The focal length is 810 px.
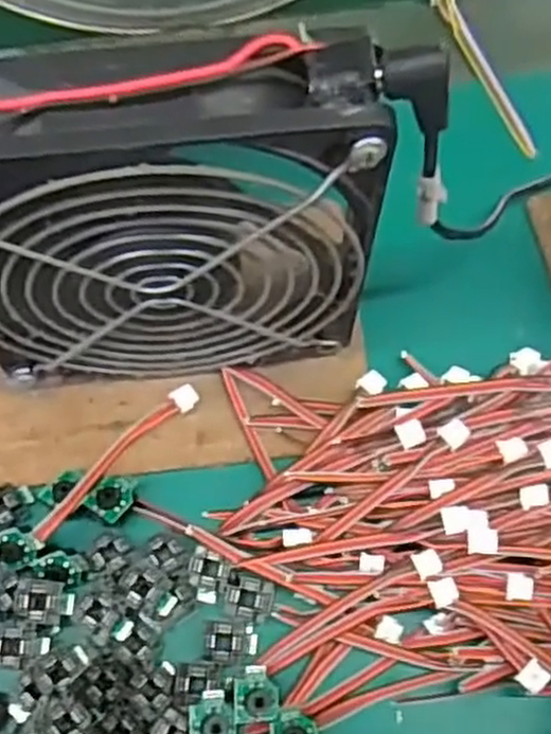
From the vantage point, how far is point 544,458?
248mm

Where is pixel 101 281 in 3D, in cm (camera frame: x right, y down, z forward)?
(-4.8, -2.2, 22.6)

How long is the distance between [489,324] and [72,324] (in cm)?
15.2

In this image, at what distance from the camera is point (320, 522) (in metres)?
0.261

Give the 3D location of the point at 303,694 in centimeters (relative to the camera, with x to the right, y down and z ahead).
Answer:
(0.9, 10.5, 24.5)

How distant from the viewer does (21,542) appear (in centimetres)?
24.7

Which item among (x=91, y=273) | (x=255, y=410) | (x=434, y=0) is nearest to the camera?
(x=91, y=273)

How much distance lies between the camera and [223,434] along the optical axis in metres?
0.282

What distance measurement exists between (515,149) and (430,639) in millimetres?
192

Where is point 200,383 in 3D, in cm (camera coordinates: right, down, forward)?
(-2.7, 0.7, 28.7)

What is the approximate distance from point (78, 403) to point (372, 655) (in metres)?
0.134

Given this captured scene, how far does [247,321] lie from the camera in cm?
25.6

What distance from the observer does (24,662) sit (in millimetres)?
237

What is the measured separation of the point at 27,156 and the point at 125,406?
122 mm

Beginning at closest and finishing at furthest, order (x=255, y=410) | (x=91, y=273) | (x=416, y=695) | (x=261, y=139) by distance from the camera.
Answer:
1. (x=261, y=139)
2. (x=91, y=273)
3. (x=416, y=695)
4. (x=255, y=410)

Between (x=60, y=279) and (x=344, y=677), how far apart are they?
0.149m

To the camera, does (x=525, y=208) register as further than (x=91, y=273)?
Yes

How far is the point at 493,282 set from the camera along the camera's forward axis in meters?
0.312

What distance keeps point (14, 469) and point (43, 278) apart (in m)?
0.086

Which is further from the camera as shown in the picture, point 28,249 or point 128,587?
point 128,587

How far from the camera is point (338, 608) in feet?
0.816

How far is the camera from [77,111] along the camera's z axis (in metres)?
0.185
